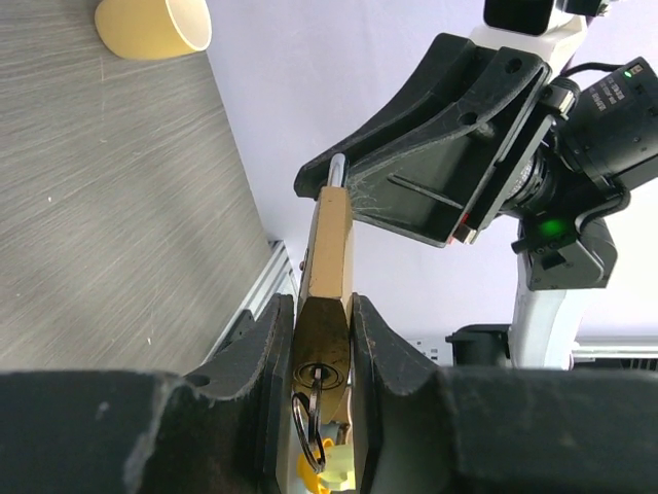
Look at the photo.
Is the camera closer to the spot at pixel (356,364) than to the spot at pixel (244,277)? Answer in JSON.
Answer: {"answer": true}
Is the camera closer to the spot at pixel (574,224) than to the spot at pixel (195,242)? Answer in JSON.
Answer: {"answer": true}
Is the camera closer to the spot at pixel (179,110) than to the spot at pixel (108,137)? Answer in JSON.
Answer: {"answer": false}
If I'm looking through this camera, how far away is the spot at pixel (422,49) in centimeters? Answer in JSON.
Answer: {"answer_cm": 61.9}
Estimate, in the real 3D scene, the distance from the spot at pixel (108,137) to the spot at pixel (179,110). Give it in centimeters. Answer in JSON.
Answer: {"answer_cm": 14.5}
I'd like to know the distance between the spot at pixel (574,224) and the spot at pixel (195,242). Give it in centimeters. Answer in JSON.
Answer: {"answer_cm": 47.4}
